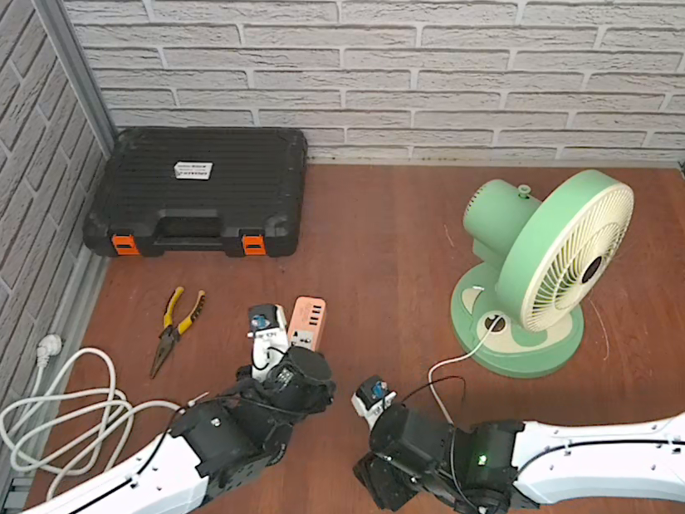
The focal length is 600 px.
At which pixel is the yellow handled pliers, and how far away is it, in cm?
(170, 332), 97.7 cm
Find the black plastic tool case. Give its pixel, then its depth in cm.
(235, 188), 110.3 cm
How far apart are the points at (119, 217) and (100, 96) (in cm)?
25.1
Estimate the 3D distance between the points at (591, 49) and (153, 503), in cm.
96.7
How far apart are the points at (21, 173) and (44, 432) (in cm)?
39.1
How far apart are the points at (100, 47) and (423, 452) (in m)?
0.883
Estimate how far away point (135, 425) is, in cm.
88.5
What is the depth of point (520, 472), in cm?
56.7
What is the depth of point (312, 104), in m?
1.160
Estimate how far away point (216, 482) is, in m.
0.563
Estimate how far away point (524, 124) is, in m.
1.199
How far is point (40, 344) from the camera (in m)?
0.988
